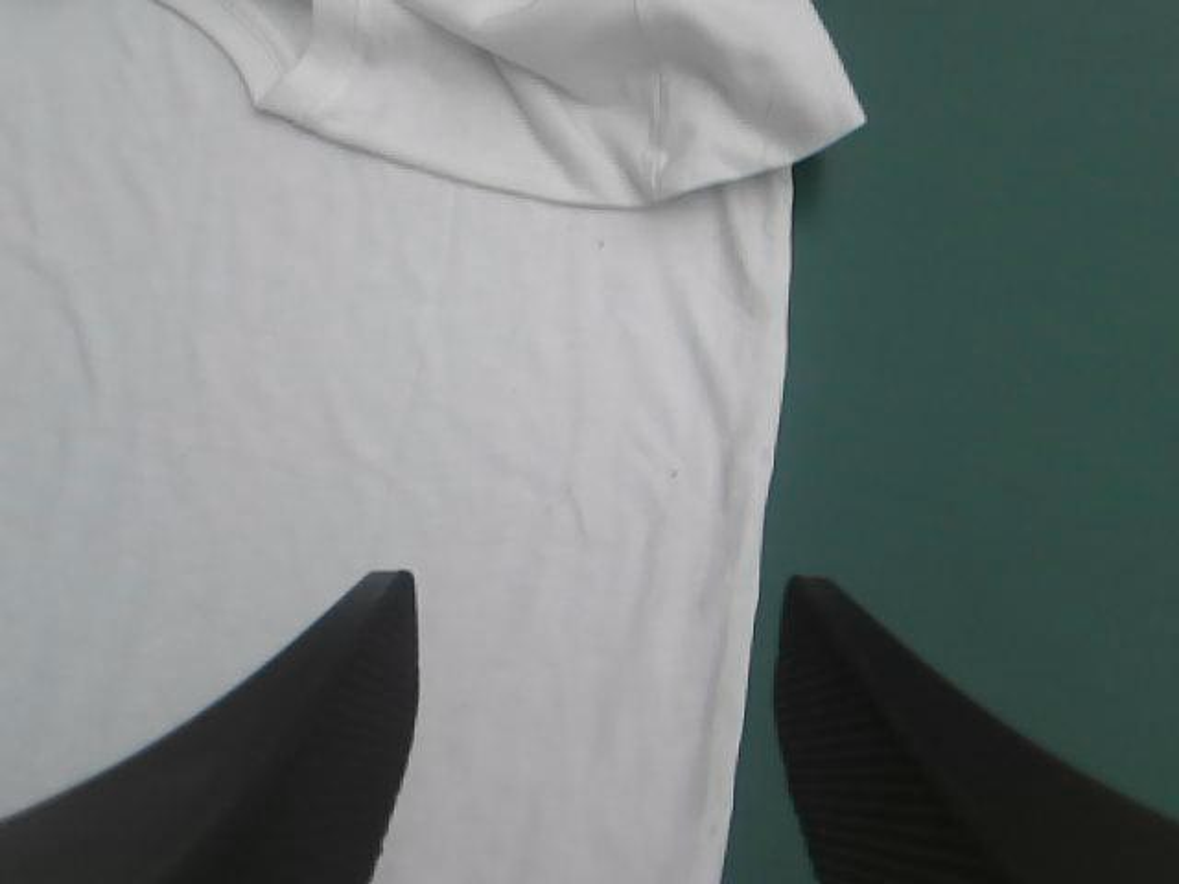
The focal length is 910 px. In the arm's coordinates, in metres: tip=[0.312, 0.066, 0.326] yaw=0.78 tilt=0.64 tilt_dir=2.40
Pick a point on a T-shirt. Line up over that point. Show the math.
T-shirt: at (448, 330)
Where the gripper would land: (607, 654)
Offset right in the image ~ -0.069 m
Offset up in the image ~ 0.131 m
Image right, in the arm's axes = (cos(yaw), sin(yaw)) = (cos(0.78), sin(0.78)) = (0.711, 0.703)
Image up, in the arm's axes = (-sin(yaw), cos(yaw)) = (-0.703, 0.711)
Move = offset right * image right + offset up * image up = -0.069 * (0.711, 0.703) + 0.131 * (-0.703, 0.711) = (-0.141, 0.045) m
New position = tip + move = (0.312, 0.066) + (-0.141, 0.045) = (0.171, 0.111) m
Length of the move = sqrt((-0.141)**2 + 0.045**2) = 0.148 m
Lined up already (within 0.02 m)? 0.148 >= 0.02, so no
